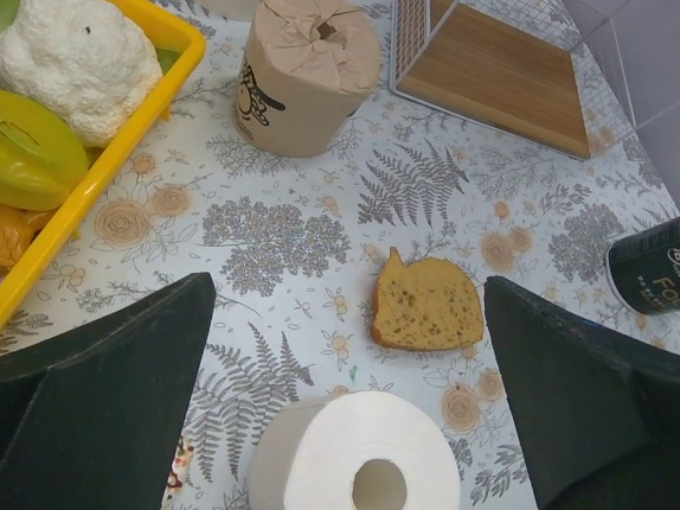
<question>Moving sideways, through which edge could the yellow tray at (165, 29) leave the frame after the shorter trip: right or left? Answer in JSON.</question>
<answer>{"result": "left"}</answer>
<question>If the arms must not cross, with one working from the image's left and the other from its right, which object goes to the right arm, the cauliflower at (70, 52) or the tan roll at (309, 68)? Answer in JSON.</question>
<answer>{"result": "the tan roll"}</answer>
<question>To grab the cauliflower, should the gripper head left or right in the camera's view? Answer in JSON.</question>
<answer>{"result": "left"}</answer>
